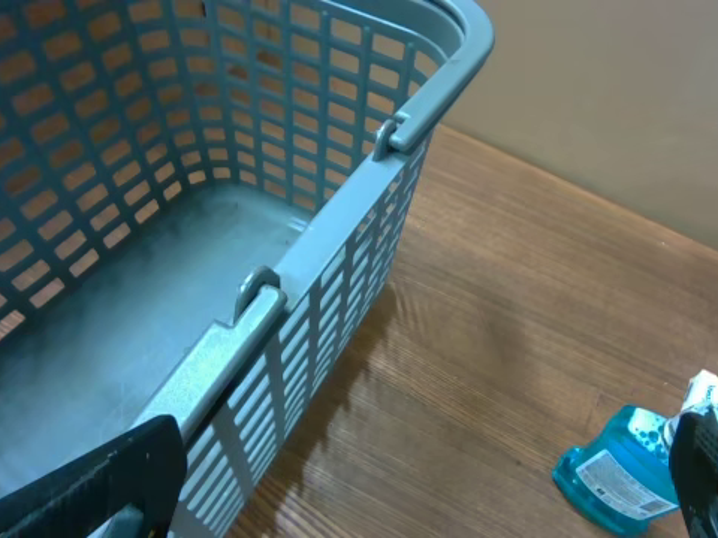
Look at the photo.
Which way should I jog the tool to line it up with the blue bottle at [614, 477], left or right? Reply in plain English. To grasp the blue bottle at [614, 477], the jaws have to slide right.
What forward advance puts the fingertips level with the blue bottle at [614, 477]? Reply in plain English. To be level with the blue bottle at [614, 477], the gripper must still advance 17.3 centimetres.
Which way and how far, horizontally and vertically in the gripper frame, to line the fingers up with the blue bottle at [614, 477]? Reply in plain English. To center the blue bottle at [614, 477] on the tool axis, the gripper moves 13.1 centimetres to the right and 21.2 centimetres down.
